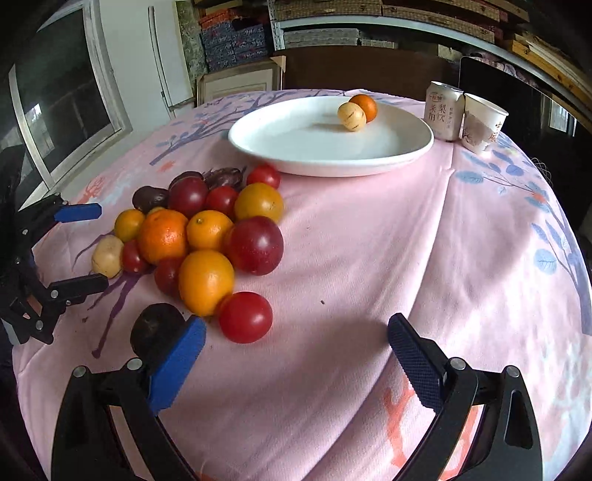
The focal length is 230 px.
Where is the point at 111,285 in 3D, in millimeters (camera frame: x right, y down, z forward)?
(-178, 31, 162)

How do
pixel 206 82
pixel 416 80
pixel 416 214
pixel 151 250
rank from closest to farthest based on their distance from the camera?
pixel 151 250, pixel 416 214, pixel 416 80, pixel 206 82

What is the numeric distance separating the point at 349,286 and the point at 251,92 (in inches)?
25.88

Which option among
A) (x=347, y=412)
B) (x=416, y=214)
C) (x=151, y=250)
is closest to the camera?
(x=347, y=412)

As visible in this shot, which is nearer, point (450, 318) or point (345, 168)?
point (450, 318)

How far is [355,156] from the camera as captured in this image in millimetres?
232

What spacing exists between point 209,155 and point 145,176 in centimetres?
12.2

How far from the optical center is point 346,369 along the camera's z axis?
10.6 cm

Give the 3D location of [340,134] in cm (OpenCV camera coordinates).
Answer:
(5.8, -16.1, 27.7)

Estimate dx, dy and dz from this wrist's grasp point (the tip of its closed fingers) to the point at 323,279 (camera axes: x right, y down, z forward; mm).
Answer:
(16, -19, 17)

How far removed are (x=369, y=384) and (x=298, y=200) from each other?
155 millimetres

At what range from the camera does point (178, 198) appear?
0.566 feet

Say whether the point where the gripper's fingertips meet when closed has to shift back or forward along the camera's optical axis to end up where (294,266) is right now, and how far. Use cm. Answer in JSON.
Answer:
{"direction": "forward", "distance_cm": 2.6}

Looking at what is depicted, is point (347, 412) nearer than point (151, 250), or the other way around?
point (347, 412)

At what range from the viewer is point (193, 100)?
121.0 centimetres

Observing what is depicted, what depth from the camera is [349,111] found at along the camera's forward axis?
0.256m

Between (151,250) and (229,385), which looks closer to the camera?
(229,385)

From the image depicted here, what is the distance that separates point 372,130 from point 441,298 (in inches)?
10.08

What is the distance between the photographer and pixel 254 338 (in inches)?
4.46

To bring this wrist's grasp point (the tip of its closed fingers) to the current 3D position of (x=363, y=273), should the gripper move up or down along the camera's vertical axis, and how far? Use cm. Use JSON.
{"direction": "up", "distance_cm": 2.3}

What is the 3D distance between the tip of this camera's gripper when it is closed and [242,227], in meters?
0.063

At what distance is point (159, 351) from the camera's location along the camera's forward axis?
0.072 metres

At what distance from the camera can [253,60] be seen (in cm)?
100.2

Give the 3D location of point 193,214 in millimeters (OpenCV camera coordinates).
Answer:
(-87, -32, 175)

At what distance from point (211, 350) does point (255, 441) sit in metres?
0.061

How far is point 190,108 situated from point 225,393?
5.603 ft

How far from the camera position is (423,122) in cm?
23.4
